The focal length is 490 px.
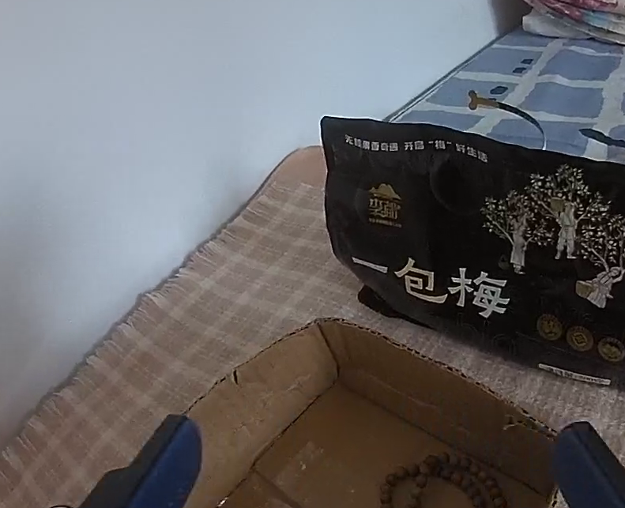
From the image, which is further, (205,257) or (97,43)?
(205,257)

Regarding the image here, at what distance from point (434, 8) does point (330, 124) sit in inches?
22.27

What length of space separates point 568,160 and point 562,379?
0.463ft

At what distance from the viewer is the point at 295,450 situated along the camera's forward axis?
0.882 ft

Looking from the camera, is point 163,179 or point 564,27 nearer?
point 163,179

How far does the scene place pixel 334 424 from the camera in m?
0.276

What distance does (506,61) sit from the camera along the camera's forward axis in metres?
0.773

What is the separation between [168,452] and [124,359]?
32.1 cm

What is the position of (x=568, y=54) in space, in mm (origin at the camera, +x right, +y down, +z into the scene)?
(447, -371, 736)

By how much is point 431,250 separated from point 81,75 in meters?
0.313

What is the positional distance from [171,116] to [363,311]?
255 mm

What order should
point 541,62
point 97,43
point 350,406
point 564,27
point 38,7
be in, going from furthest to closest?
point 564,27 > point 541,62 > point 97,43 > point 38,7 > point 350,406

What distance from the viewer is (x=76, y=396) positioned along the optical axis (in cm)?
35.9

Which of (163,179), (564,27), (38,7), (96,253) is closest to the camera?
(38,7)

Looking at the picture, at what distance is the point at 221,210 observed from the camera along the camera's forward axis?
0.504 metres

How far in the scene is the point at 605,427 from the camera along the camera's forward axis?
0.226 meters

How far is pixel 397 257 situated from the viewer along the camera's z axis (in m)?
0.300

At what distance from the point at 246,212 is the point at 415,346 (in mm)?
249

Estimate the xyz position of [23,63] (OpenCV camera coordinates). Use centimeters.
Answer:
(-23.2, -15.1, 31.4)

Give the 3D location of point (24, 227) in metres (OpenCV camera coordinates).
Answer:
(-0.237, -0.025, 0.348)

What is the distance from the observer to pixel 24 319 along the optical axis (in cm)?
36.0

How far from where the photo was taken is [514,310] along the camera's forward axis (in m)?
0.262

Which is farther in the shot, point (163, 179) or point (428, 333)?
point (163, 179)
